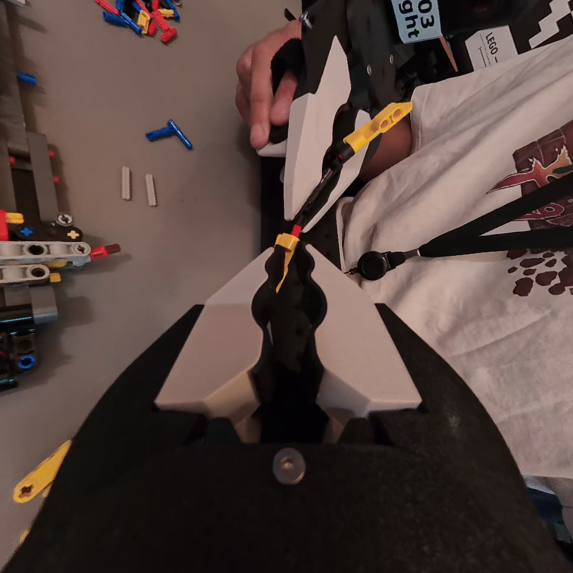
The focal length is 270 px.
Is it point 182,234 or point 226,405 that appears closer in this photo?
point 226,405

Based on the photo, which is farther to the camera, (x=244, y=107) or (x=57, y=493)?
(x=244, y=107)

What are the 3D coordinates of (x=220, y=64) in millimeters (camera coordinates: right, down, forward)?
(-68, -233, 275)

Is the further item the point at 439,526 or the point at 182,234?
the point at 182,234

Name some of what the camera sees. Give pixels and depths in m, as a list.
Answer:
- beam (377, 125): 0.140 m
- part-built dark chassis (27, 252): 0.120 m
- small yellow connector (286, 241): 0.145 m
- grey table (181, 84): 0.235 m

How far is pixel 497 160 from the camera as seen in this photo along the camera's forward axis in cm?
25.4

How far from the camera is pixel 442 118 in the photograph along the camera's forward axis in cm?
35.2

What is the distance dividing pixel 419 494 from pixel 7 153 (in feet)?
0.71

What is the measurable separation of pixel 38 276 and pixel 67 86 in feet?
0.44

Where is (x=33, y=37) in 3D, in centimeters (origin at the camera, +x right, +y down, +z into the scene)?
(-15.8, -15.7, 16.8)

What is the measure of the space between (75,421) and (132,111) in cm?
20.7

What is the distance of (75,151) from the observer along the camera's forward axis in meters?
0.17

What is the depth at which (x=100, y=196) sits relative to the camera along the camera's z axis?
6.67 inches

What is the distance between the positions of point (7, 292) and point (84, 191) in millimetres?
73

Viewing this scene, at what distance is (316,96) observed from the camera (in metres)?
0.14

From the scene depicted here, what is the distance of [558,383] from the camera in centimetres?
19.2

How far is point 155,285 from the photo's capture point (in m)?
0.18

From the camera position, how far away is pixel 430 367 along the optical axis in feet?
0.24
